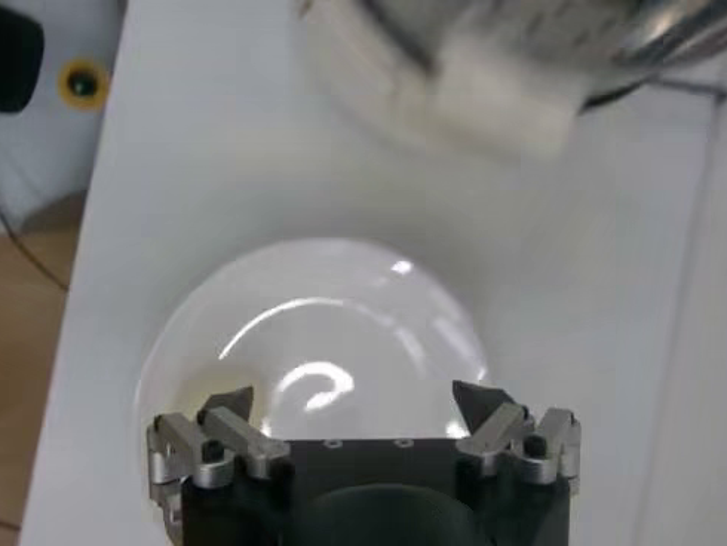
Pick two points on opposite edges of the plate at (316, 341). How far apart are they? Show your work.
Actual size ≈ 27.6 cm
Opposite edges: (158, 338), (478, 338)
Apparent size = 478 - 158 = 320 px
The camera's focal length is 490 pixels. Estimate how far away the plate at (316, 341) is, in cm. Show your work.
Distance = focal length · actual size / apparent size = 490 · 27.6 / 320 = 42.3 cm
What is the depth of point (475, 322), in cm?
46.6
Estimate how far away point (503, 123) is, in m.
0.259
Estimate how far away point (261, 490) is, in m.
0.150
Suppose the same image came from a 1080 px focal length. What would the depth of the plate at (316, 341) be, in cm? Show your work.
Distance = focal length · actual size / apparent size = 1080 · 27.6 / 320 = 93.2 cm
